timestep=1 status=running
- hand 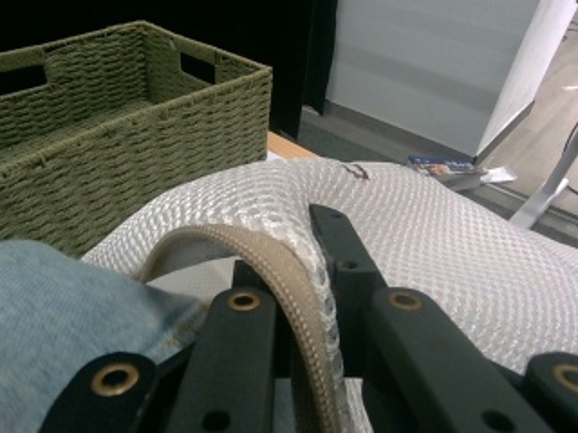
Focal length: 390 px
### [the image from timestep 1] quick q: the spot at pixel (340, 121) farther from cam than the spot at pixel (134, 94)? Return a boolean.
true

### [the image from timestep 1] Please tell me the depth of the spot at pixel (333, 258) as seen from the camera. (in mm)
84 mm

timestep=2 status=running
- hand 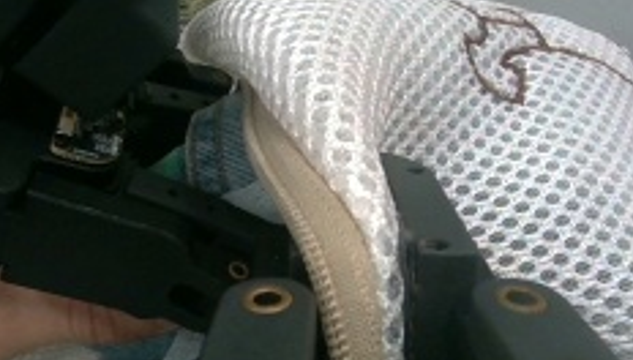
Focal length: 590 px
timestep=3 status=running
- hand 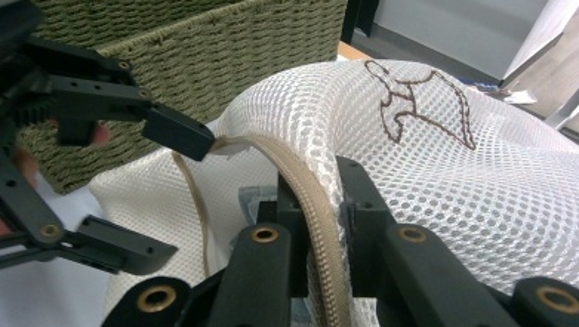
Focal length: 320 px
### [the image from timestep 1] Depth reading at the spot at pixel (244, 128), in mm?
424 mm

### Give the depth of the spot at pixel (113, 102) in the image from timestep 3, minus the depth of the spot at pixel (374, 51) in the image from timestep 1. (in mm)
-1451 mm

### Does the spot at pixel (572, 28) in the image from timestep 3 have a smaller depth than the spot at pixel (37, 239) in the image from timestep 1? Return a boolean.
false

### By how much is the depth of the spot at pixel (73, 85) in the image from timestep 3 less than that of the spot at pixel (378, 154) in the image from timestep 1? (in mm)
1527 mm

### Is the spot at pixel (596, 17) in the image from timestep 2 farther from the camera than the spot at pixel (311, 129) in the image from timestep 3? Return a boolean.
true

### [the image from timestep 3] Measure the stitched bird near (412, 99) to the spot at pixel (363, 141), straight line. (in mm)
43 mm

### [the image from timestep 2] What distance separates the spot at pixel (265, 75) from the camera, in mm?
107 mm

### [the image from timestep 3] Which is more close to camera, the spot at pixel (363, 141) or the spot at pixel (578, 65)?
the spot at pixel (363, 141)

